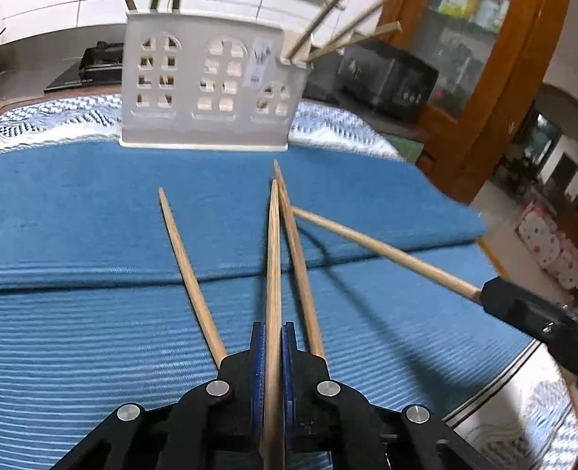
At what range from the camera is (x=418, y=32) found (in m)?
0.89

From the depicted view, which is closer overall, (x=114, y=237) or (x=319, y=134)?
(x=114, y=237)

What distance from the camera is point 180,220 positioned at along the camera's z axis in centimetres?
20.2

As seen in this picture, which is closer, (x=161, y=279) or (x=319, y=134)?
(x=161, y=279)

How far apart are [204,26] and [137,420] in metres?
0.27

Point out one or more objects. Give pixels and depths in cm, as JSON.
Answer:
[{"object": "long tapered pale wooden chopstick", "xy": [273, 283], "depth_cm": 14.7}]

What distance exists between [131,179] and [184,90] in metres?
0.10

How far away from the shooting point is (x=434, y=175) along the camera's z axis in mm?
928

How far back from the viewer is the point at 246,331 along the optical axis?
0.16m

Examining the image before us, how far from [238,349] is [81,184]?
0.629 feet

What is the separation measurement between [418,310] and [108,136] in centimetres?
35.5

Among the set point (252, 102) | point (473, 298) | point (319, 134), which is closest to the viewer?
point (473, 298)

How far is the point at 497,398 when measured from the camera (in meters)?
0.17

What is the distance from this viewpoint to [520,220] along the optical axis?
3190 mm

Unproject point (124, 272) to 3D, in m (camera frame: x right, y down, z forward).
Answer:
(-0.101, 0.022, 0.156)

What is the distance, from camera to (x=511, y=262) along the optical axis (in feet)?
7.28

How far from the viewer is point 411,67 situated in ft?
2.33

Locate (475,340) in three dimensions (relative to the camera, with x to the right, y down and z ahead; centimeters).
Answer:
(17.0, 9.1, 20.9)
